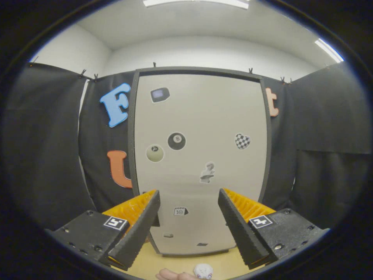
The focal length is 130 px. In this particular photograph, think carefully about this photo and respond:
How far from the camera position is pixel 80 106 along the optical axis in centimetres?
82.2

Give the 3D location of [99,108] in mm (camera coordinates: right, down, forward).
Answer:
(-725, -317, 854)

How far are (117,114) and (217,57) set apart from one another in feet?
3.518

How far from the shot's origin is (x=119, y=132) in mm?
834

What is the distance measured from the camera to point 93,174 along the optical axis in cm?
79.4

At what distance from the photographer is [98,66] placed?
921mm

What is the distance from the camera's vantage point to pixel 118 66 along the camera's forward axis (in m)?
1.001

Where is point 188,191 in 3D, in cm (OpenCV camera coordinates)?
(0.5, 16.2, 32.2)

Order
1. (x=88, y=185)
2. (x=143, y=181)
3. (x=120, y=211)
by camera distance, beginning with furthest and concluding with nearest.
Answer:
(x=88, y=185), (x=143, y=181), (x=120, y=211)

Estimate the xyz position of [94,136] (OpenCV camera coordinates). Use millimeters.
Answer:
(-733, -36, 828)

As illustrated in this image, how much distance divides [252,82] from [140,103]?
0.353 m

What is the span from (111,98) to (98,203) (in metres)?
1.049

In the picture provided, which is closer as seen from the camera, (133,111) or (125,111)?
(133,111)

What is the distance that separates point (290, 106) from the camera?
33.04 inches

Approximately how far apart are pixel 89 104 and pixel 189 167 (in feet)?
3.628

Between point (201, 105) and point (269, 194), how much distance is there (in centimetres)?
109.5

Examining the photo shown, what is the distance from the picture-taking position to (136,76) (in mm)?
320

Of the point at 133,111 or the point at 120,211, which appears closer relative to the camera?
the point at 120,211

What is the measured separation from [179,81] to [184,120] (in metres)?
0.132

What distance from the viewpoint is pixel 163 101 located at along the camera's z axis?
322 mm

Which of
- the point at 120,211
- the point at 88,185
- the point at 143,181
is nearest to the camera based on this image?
the point at 120,211

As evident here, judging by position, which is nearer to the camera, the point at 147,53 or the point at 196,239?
the point at 196,239

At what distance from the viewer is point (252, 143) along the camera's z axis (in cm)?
33.1
